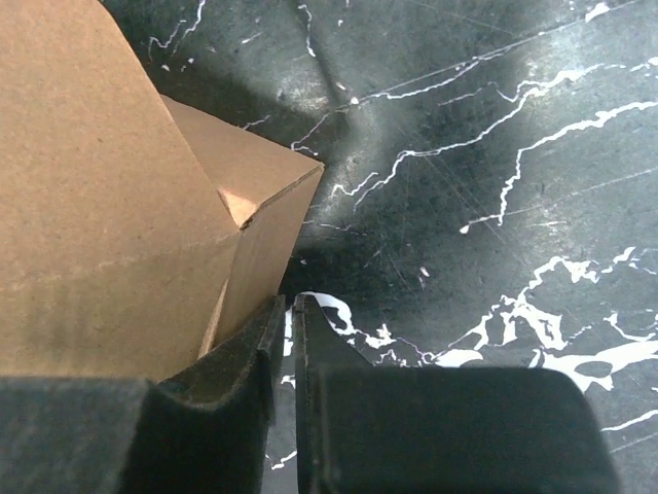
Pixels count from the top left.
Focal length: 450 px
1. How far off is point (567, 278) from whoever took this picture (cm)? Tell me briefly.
12.7cm.
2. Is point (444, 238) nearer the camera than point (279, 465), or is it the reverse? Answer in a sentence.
Point (444, 238) is nearer the lens.
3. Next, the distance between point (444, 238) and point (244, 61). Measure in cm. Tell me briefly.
roughly 7.7cm
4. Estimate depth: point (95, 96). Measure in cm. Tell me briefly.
About 6.9cm.
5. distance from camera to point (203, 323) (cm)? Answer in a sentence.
I'd estimate 9.7cm.
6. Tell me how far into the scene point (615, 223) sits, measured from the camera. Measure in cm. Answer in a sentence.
The depth is 11.9cm.
